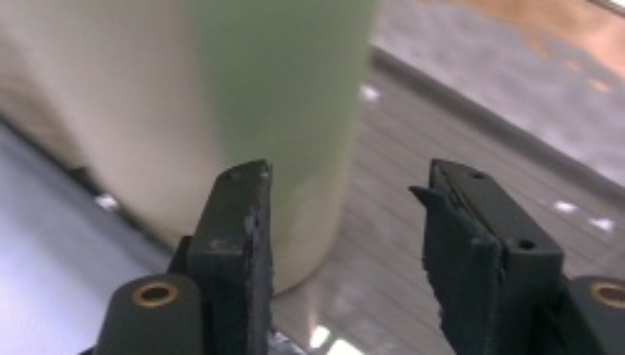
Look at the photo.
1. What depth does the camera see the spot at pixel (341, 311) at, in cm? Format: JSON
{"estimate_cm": 20.1}
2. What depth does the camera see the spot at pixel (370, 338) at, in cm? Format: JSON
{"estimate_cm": 19.7}
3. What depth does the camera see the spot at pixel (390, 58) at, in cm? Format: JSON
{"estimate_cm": 25.8}
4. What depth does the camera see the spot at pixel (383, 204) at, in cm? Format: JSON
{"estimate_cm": 22.3}
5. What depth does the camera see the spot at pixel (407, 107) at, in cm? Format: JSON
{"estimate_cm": 24.5}
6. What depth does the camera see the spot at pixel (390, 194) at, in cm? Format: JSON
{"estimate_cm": 22.5}
